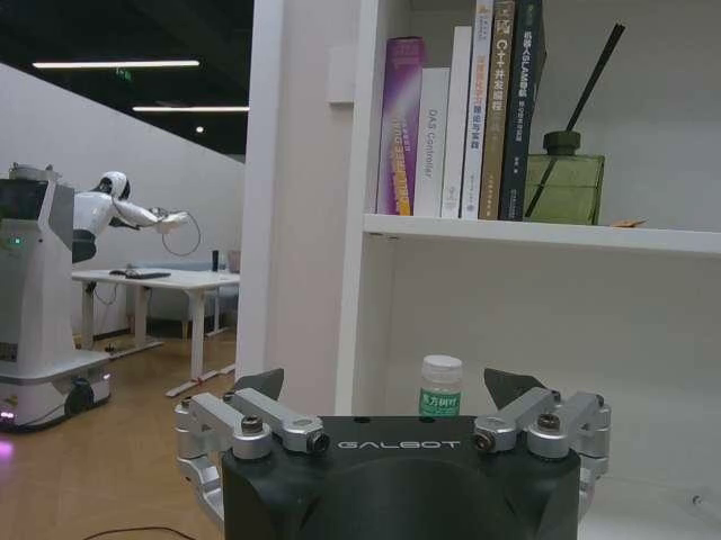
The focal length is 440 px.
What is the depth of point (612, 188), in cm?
61.5
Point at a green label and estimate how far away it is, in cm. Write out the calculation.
Pixel: (438, 403)
Edges: (419, 402), (460, 402)
Span in pixels = 460 − 419 = 41 px
Real span ≈ 4.0 cm
Distance from the camera = focal length × real span ÷ span in pixels = 440 × 4.0 ÷ 41 = 42.9 cm
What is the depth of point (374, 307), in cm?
54.9
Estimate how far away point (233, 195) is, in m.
5.940
